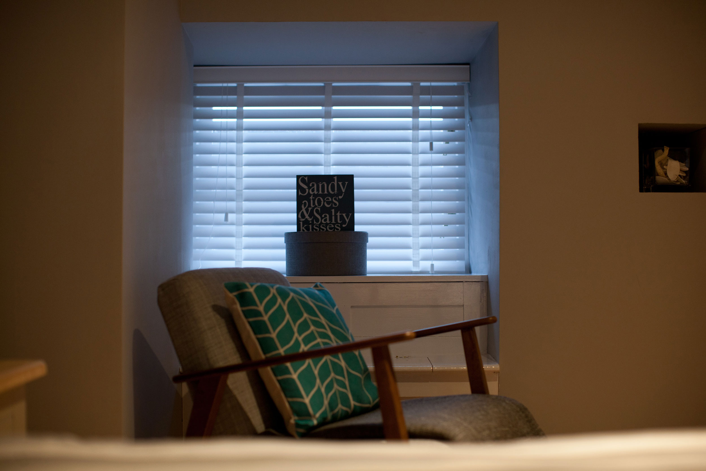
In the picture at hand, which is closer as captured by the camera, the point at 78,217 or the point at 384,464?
the point at 384,464

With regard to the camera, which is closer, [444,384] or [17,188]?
[17,188]

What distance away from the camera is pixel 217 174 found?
2.72 m

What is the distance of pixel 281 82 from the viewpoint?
2713 mm

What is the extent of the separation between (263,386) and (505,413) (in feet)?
2.25

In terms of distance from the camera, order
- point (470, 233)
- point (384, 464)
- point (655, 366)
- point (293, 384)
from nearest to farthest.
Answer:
point (384, 464) < point (293, 384) < point (655, 366) < point (470, 233)

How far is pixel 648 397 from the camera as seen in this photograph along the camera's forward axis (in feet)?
7.11

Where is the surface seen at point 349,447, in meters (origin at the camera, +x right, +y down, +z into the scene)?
(0.00, 0.24, 0.59)

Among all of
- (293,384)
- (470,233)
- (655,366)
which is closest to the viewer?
(293,384)

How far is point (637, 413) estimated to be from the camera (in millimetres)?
2164

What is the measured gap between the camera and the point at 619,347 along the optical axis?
2174mm

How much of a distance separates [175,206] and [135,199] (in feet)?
1.64

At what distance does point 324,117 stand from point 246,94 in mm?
426

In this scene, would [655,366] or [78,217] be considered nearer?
[78,217]

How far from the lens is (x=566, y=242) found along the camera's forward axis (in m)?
2.19

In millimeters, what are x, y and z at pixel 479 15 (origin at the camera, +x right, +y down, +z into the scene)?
(544, -945, 2248)

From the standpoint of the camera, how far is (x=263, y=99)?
275cm

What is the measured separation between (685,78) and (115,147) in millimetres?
2294

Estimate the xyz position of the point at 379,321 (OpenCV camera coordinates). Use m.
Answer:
(0.12, 0.39, 2.39)

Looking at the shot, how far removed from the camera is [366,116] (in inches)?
108

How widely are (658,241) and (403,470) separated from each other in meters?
2.10

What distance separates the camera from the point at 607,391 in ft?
7.11

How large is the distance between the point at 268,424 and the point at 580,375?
1.37m
